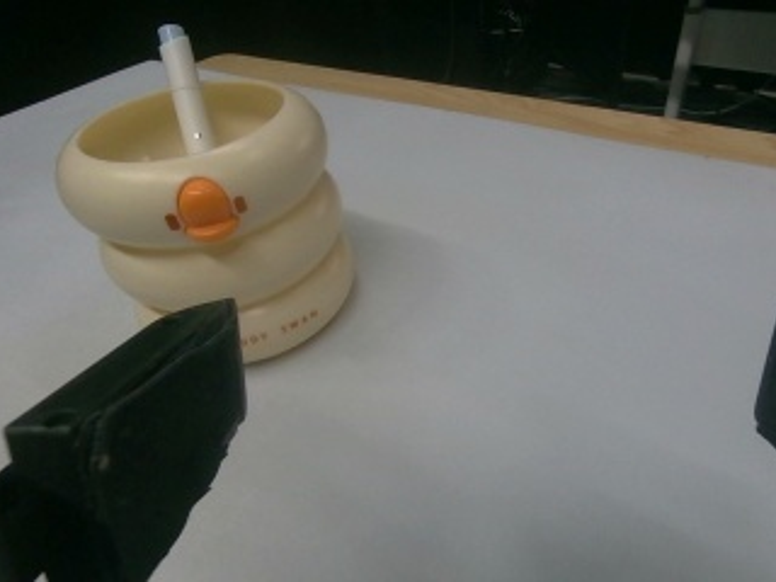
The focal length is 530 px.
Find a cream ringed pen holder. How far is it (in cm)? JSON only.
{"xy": [217, 224], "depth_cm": 18.0}
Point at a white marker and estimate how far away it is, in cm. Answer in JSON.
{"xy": [175, 49], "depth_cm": 22.1}
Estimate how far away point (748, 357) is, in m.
0.223
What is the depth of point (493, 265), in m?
0.280
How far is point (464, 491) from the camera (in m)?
0.187
